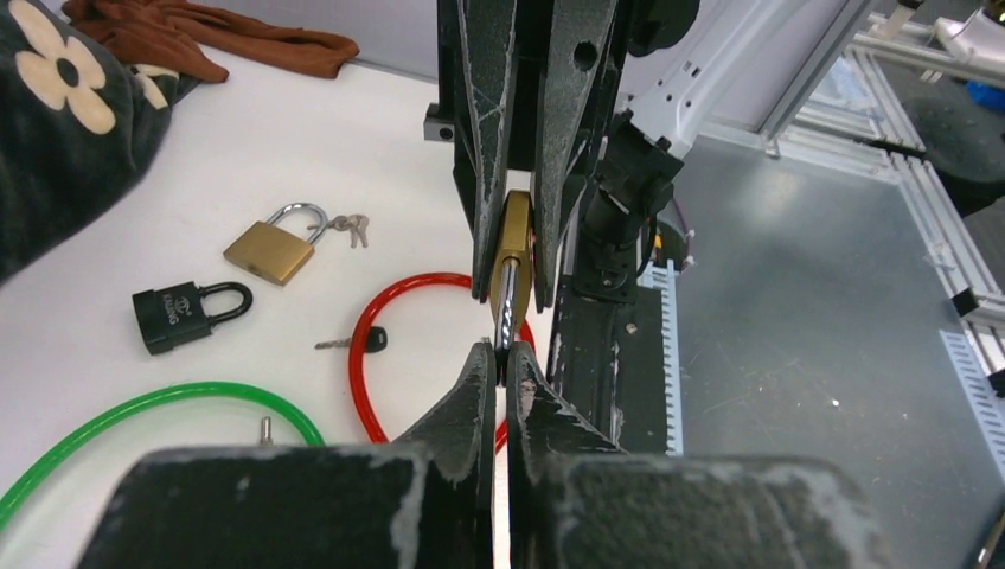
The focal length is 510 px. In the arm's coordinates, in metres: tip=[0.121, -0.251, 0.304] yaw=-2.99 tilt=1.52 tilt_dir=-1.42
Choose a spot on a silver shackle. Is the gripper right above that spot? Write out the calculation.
Silver shackle: pixel (505, 311)
Spot straight below the gripper: (503, 350)
Offset right in the image: about -0.001 m
Offset up in the image: about 0.007 m
Image right, in the arm's axes = (cos(yaw), sin(yaw)) = (cos(-2.99), sin(-2.99)) = (-0.989, -0.151)
Image up, in the arm's axes = (-sin(yaw), cos(yaw)) = (0.151, -0.989)
Move = offset right * image right + offset up * image up = -0.001 * (-0.989, -0.151) + 0.007 * (0.151, -0.989) = (0.002, -0.007) m
Goal = tip + move = (0.121, -0.251) + (0.002, -0.007) = (0.123, -0.258) m
Length of the move = sqrt(0.002^2 + (-0.007)^2) = 0.007 m
Lined up (within 0.02 m)? 0.007 < 0.02, so yes
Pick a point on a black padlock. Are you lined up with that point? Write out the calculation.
Black padlock: pixel (177, 317)
Spot straight below the gripper: (503, 350)
Offset right in the image: about -0.238 m
Offset up in the image: about 0.162 m
Image right, in the arm's axes = (cos(yaw), sin(yaw)) = (cos(-2.99), sin(-2.99)) = (-0.989, -0.151)
Image up, in the arm's axes = (-sin(yaw), cos(yaw)) = (0.151, -0.989)
Move = offset right * image right + offset up * image up = -0.238 * (-0.989, -0.151) + 0.162 * (0.151, -0.989) = (0.260, -0.124) m
Goal = tip + move = (0.121, -0.251) + (0.260, -0.124) = (0.381, -0.375) m
Length of the move = sqrt(0.260^2 + (-0.124)^2) = 0.288 m
Lined up (within 0.02 m)? 0.288 >= 0.02, so no
